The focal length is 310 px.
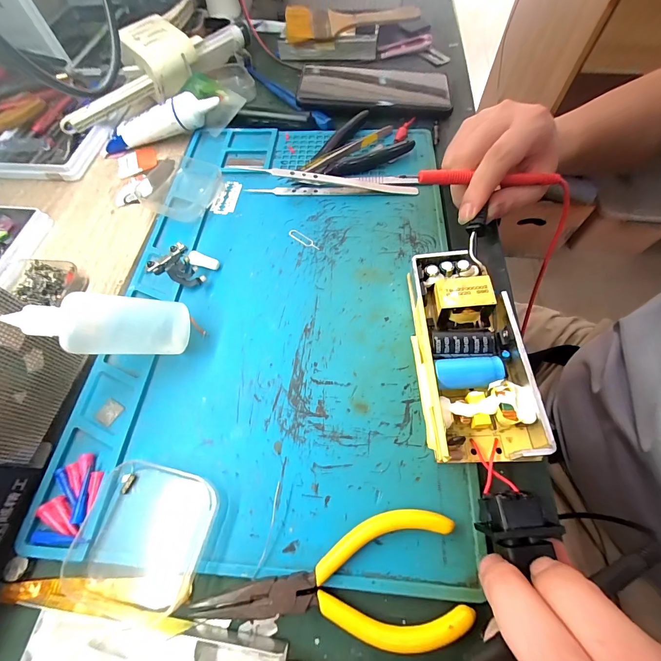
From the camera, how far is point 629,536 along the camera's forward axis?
10.71 inches

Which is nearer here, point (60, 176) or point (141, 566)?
point (141, 566)

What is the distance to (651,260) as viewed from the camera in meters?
1.07

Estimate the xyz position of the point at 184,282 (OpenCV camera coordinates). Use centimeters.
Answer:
(-11.4, -3.7, 24.2)

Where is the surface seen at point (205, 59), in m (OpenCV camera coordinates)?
(-0.147, -0.319, 0.367)

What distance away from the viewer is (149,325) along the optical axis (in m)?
0.20

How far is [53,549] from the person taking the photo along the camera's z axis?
0.538ft

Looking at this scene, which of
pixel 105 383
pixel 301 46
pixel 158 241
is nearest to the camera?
pixel 105 383

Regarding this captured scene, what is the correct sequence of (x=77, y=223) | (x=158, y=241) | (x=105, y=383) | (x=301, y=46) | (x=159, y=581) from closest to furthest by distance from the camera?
(x=159, y=581) < (x=105, y=383) < (x=158, y=241) < (x=77, y=223) < (x=301, y=46)

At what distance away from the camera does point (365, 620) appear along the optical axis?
14.8 centimetres

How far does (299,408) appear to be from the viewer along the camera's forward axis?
19.8 cm

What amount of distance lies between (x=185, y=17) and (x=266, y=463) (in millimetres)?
511

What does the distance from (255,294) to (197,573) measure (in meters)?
0.17

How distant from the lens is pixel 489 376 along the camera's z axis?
6.99 inches

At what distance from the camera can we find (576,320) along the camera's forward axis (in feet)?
1.58

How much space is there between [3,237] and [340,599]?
38.3 centimetres

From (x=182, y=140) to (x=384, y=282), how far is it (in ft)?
0.92

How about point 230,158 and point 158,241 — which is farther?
point 230,158

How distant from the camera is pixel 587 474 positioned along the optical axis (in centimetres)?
31.6

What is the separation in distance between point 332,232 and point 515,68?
1.05 metres

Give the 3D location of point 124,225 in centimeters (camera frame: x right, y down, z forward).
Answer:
(-18.9, -9.6, 28.6)

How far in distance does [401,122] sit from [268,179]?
0.17m

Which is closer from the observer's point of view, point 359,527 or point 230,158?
point 359,527
